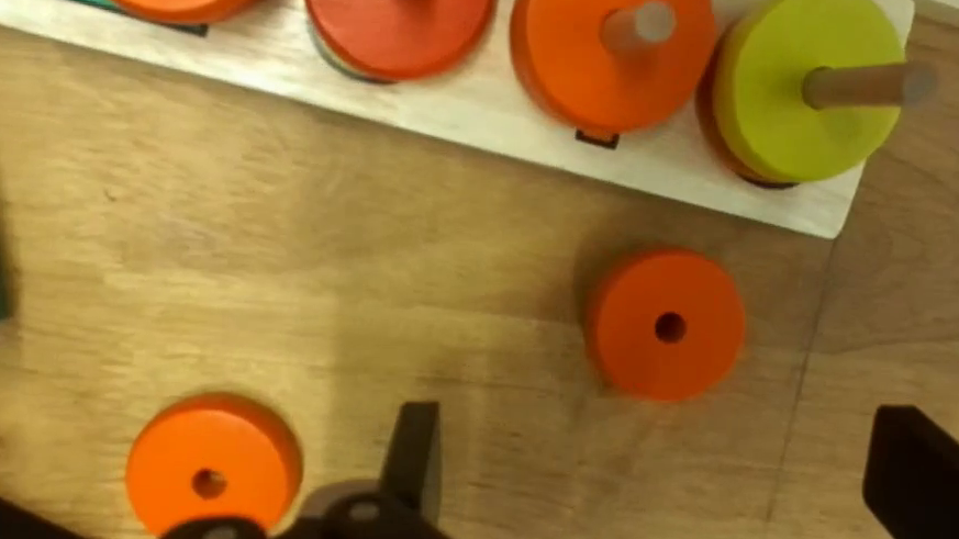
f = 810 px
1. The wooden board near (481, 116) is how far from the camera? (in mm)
around 168 millimetres
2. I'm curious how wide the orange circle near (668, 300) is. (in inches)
around 1.5 inches
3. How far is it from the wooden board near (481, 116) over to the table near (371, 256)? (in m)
around 0.042 metres
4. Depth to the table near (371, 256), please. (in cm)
around 18.5 centimetres
